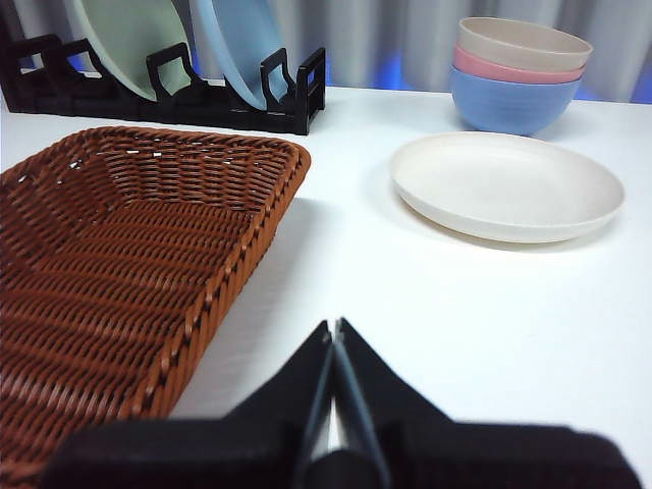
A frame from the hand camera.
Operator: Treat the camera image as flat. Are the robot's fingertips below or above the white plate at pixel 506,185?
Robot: below
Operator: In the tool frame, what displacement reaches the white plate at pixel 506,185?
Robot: right 0.165 m / down 0.036 m / forward 0.326 m
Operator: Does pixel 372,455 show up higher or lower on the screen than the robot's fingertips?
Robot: lower
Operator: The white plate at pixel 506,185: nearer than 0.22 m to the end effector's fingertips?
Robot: nope
